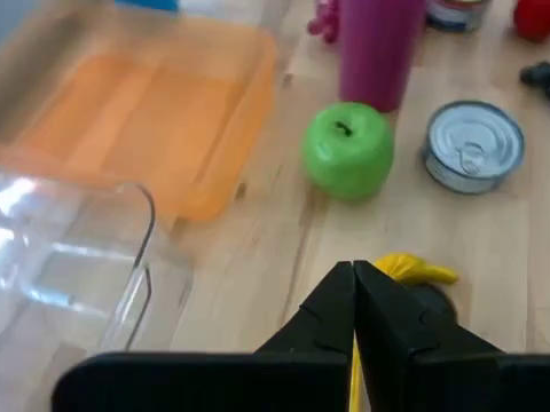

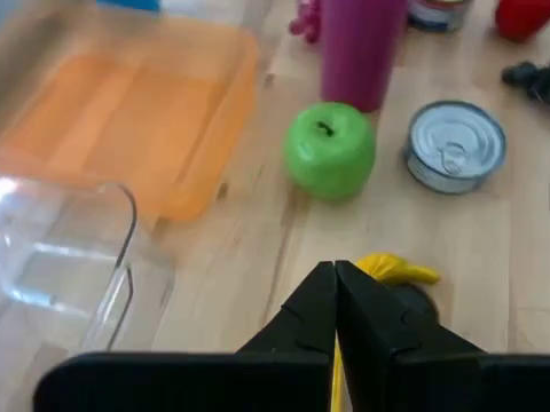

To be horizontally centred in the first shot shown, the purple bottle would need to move left.
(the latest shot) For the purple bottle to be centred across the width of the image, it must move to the left.
